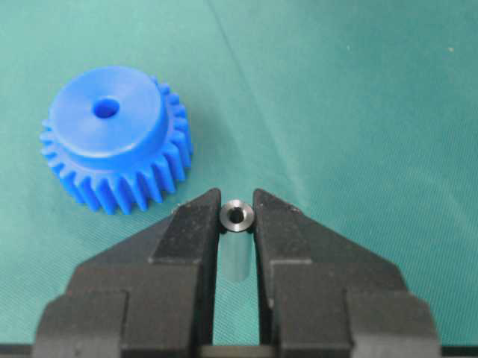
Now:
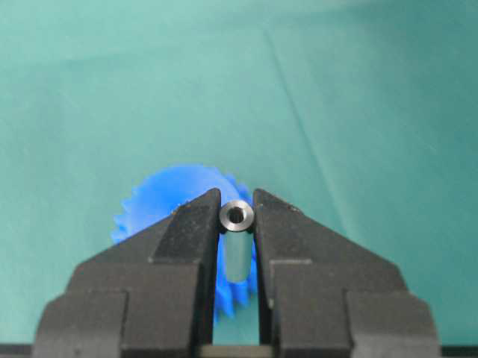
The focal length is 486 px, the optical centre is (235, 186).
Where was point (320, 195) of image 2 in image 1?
[243, 96]
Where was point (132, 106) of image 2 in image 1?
[62, 32]
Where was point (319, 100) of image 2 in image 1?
[242, 14]
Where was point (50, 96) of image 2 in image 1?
out of view
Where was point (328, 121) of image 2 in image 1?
[250, 31]
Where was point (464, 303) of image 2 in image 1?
[377, 176]
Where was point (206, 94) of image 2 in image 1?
[134, 16]
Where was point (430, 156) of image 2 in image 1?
[346, 54]
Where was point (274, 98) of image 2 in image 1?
[199, 15]
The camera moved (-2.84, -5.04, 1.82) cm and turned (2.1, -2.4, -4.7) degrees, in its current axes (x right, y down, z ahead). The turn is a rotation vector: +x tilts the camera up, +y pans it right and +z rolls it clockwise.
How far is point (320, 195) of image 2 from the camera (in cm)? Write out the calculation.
In image 1: (243, 96)
Lens distortion: small
Without the rotation = (243, 96) rotated by (-2.1, 2.4, 4.7) degrees = (270, 116)
Parallax in y = 116 - 195 = -79 px
Pixels from centre = 116 - 186 = -70 px
Depth = (focal length * move down - pixels from centre * move ahead) / parallax = (486 * (-5.04) - (-70) * 1.82) / (-79) = (-2449.44 - (-127.4)) / (-79) = -2322.04 / (-79) = 29.4 cm
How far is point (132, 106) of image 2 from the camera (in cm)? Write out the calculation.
In image 1: (62, 32)
Lens distortion: small
Without the rotation = (62, 32) rotated by (-2.1, 2.4, 4.7) degrees = (98, 41)
Parallax in y = 41 - 106 = -65 px
Pixels from centre = 41 - 186 = -145 px
Depth = (focal length * move down - pixels from centre * move ahead) / parallax = (486 * (-5.04) - (-145) * 1.82) / (-65) = (-2449.44 - (-263.9)) / (-65) = -2185.54 / (-65) = 33.6 cm
